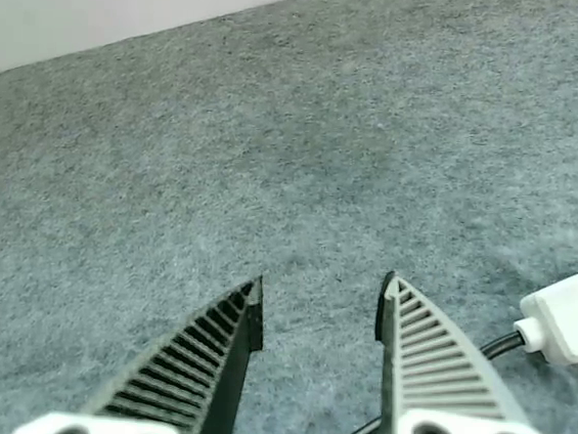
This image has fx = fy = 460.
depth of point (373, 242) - 8.9 inches
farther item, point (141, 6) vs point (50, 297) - point (141, 6)
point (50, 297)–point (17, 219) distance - 2.9 inches
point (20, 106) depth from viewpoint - 14.5 inches
